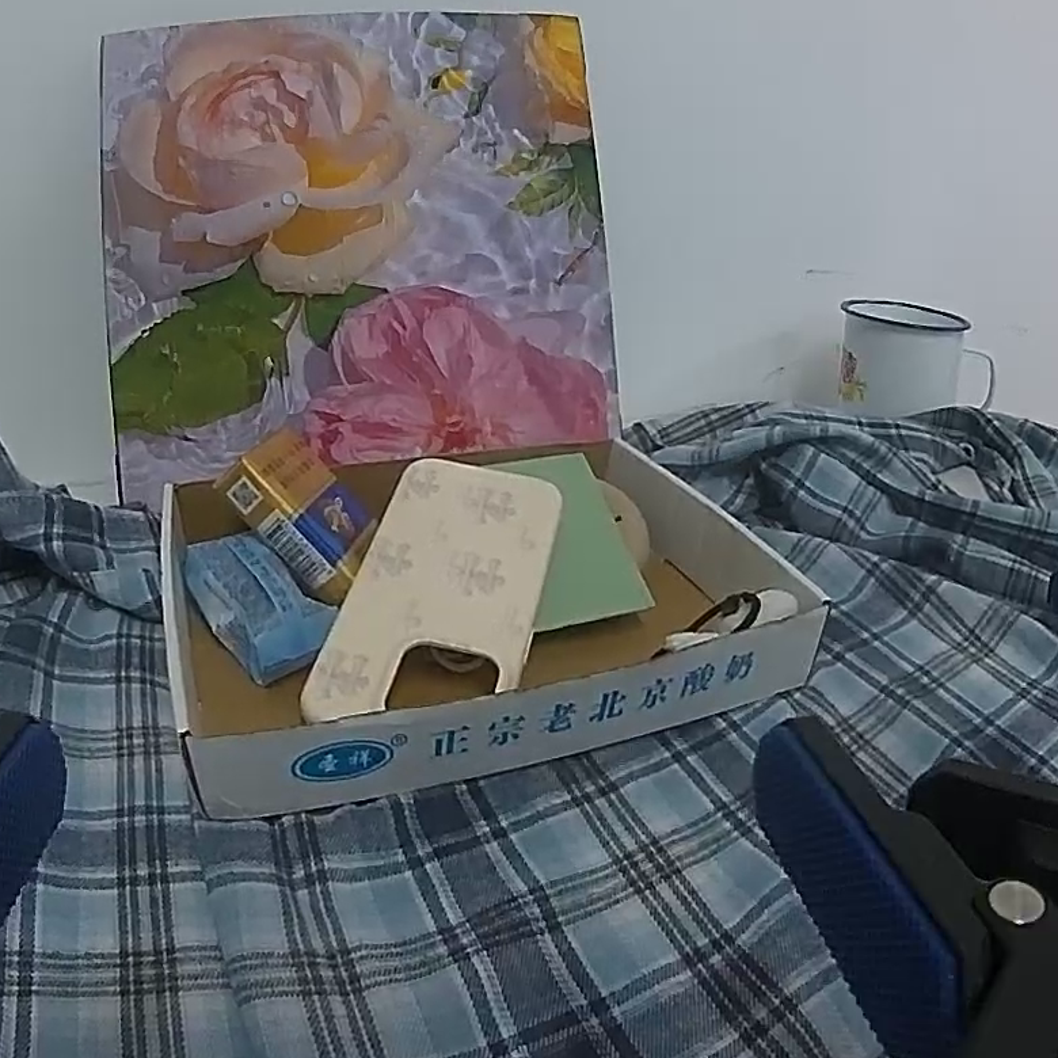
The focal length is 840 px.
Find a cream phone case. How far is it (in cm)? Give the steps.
Location: (440, 583)
Endpoints: (355, 583), (532, 627)
Apparent size = sqrt((532 - 355)^2 + (627 - 583)^2) = 182 px
Real size: about 7.1 cm
Depth = focal length * real size / apparent size = 840 * 7.1 / 182 = 32.8 cm
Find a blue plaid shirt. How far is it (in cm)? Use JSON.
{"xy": [413, 990], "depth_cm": 19.1}
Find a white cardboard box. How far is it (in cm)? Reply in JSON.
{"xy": [521, 739], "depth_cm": 26.4}
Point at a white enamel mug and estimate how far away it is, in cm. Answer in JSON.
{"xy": [901, 360], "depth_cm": 52.1}
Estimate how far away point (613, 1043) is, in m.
0.170
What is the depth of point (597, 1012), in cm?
18.0
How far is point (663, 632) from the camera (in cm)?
34.7
